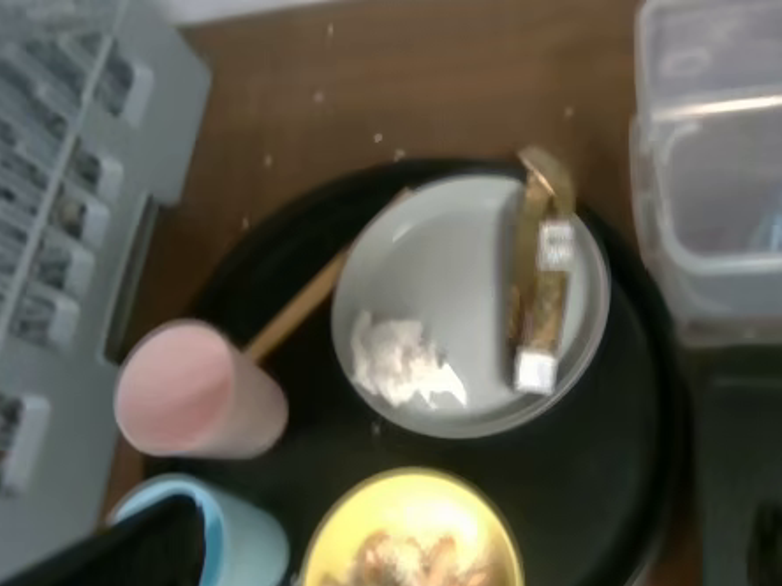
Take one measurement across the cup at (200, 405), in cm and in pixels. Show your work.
Physical span ≈ 7.6 cm
Opposite edges: (198, 457), (204, 325)
Span in pixels = √((204 − 198)² + (457 − 325)²) = 132 px
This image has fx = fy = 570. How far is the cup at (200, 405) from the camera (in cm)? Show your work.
Distance = focal length × physical span / span in pixels = 570 × 7.6 / 132 = 32.8 cm
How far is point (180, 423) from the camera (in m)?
0.343
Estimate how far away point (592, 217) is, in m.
0.389
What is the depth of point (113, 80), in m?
0.447
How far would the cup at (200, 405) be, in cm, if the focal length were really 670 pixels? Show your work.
Distance = focal length × physical span / span in pixels = 670 × 7.6 / 132 = 38.6 cm
